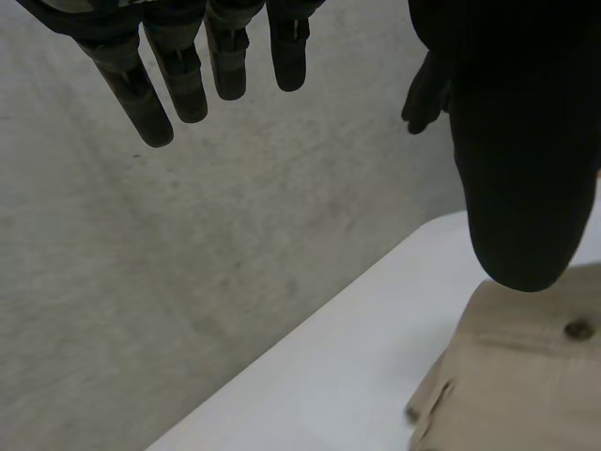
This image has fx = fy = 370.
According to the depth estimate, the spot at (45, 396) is 52 cm from the camera.
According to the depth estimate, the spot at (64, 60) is 60 cm from the camera.
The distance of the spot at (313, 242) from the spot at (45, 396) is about 51 cm.
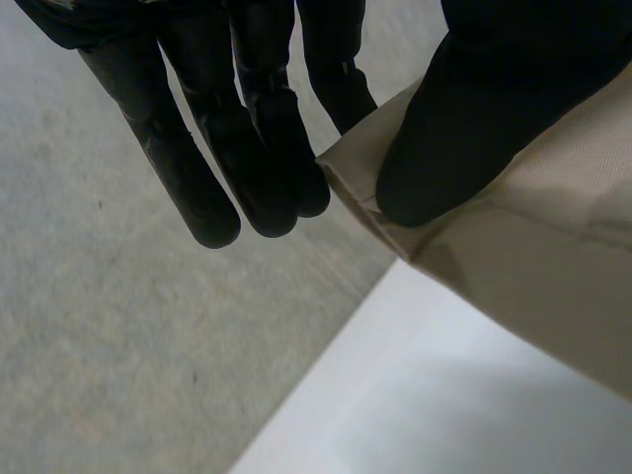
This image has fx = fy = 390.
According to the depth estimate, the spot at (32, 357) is 40 cm from the camera.
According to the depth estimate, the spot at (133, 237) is 45 cm from the camera.
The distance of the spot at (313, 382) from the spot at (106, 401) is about 23 cm.
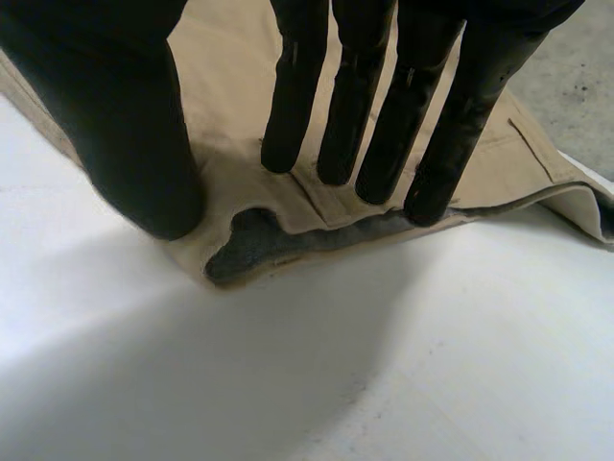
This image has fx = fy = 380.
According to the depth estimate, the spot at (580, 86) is 49 cm from the camera.
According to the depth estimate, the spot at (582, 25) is 47 cm from the camera.
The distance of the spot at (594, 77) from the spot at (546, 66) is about 6 cm.
